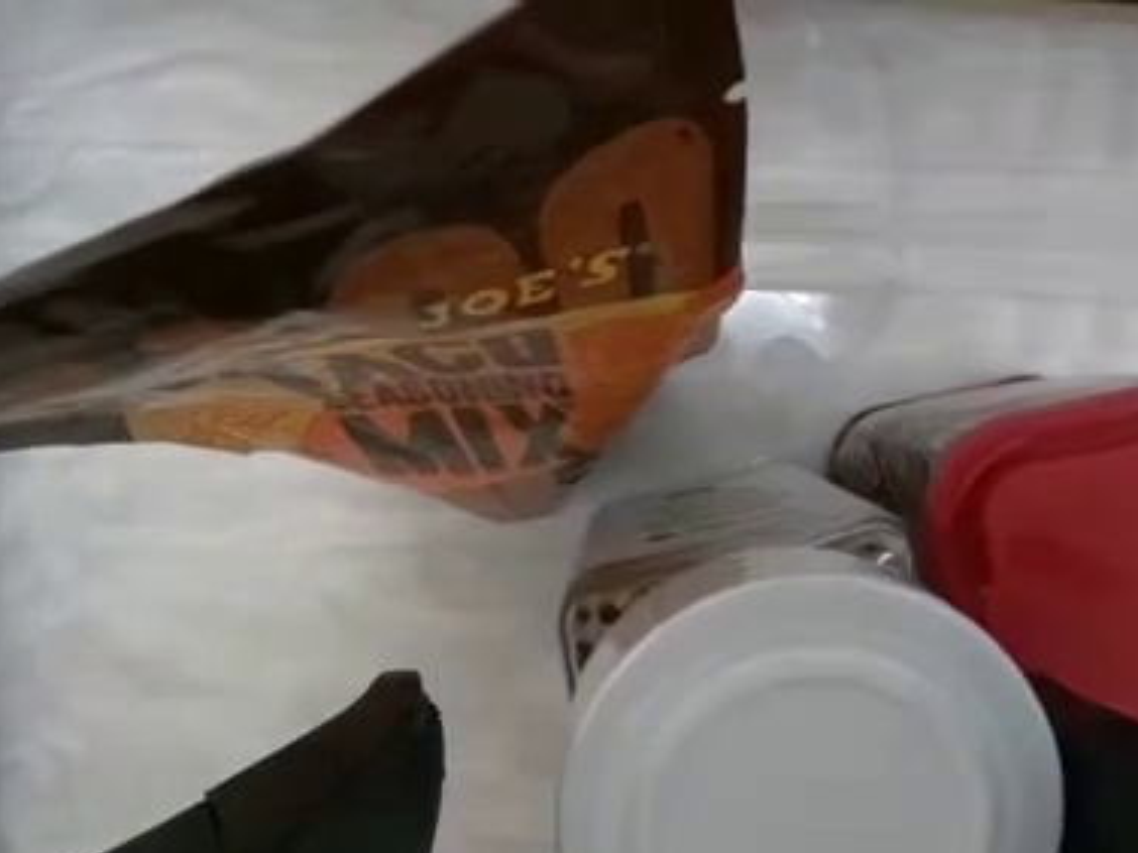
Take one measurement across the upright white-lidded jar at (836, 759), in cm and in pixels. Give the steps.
Physical size: about 4.1 cm
Edges: (567, 759), (1057, 759)
Apparent size = 1057 - 567 = 490 px
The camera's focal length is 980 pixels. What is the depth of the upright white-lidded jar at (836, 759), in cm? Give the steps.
Distance = focal length * physical size / apparent size = 980 * 4.1 / 490 = 8.2 cm
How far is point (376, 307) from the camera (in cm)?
8.2
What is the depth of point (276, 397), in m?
0.111
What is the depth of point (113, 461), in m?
0.191
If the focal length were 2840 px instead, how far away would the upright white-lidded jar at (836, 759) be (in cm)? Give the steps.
Distance = focal length * physical size / apparent size = 2840 * 4.1 / 490 = 23.8 cm
